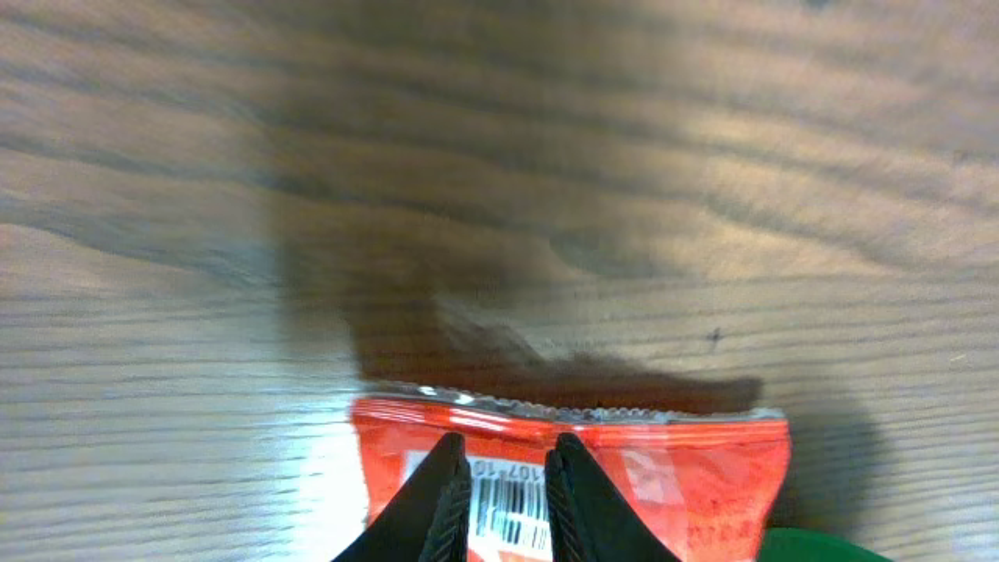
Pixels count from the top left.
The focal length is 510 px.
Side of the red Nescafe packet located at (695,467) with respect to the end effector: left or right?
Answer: Relative to my fingers, the red Nescafe packet located at (695,467) is on my right.
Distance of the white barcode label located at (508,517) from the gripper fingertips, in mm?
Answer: The white barcode label located at (508,517) lies roughly 21 millimeters from the fingertips.
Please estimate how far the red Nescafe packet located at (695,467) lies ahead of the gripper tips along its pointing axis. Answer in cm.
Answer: Moving straight along its axis, the tool tip reaches the level of the red Nescafe packet located at (695,467) after 2.0 centimeters.
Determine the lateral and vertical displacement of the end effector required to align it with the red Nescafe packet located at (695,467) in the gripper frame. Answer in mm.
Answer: The alignment correction needed for the red Nescafe packet located at (695,467) in the gripper frame is 47 millimeters right and 22 millimeters down.
